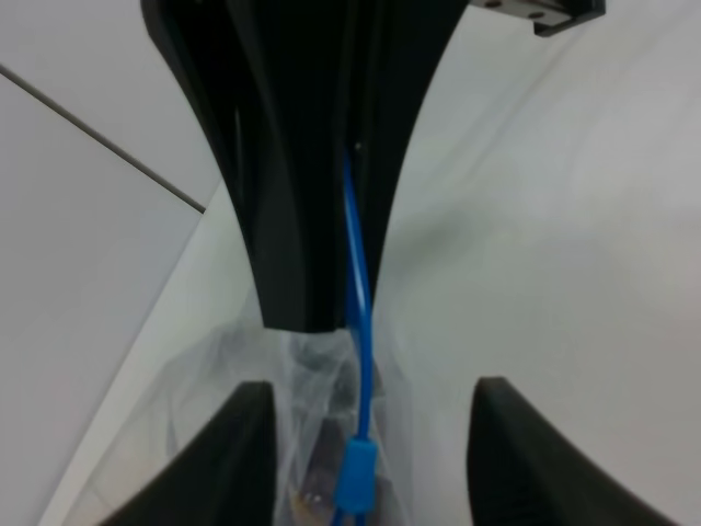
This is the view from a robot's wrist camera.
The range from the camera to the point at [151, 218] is 617 mm.
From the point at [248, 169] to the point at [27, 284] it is 434 mm.
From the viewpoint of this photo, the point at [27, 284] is 530 mm away.
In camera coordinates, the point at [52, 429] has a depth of 534 mm.
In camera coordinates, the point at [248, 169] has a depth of 166 mm.
